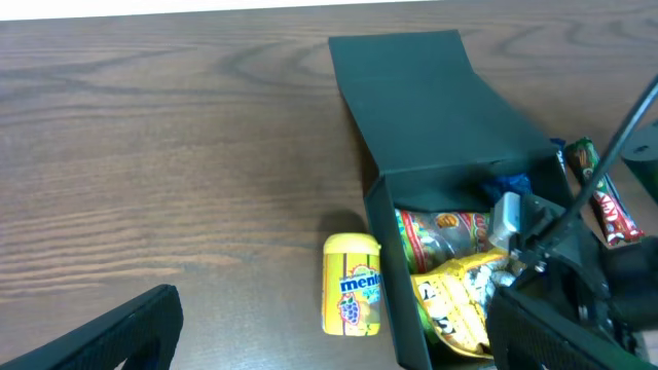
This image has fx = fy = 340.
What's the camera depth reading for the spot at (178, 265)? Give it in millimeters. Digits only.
348

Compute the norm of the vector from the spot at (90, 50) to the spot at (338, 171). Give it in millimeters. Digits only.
353

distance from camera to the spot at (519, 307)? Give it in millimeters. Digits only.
80

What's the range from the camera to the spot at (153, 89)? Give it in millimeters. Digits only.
414

